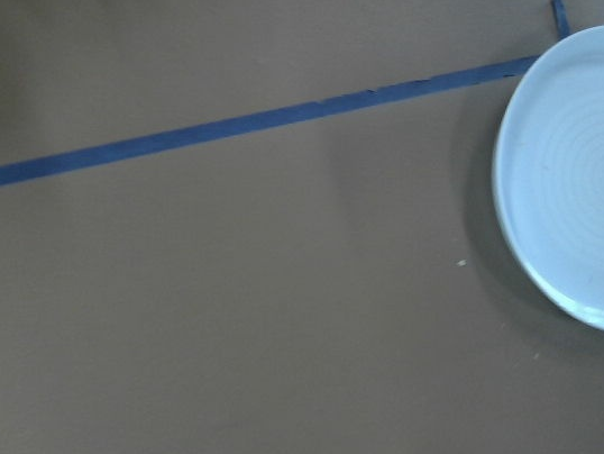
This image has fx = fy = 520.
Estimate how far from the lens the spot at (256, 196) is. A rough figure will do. approx. 29 cm
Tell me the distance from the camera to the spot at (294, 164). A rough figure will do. approx. 29 cm
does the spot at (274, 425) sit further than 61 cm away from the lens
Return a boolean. false
